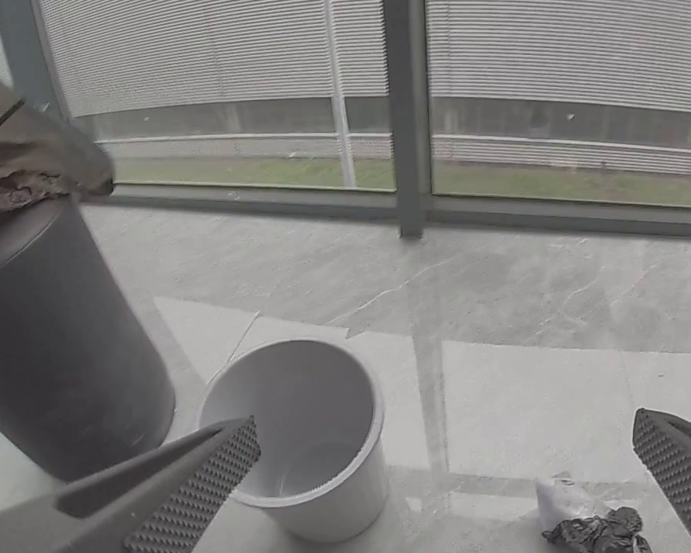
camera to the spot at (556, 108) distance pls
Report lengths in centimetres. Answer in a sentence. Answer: Measured from the camera, the spot at (556, 108) is 85.1 centimetres away.
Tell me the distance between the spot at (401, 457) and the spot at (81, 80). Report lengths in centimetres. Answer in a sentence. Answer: The spot at (401, 457) and the spot at (81, 80) are 160.4 centimetres apart.
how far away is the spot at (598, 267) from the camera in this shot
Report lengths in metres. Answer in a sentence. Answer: The distance between the lens and the spot at (598, 267) is 0.854 metres.
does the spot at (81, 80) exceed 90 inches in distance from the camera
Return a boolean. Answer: false
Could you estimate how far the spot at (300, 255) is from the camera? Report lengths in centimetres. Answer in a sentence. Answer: The spot at (300, 255) sits 110.3 centimetres from the camera.
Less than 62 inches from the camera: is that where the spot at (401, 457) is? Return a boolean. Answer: true
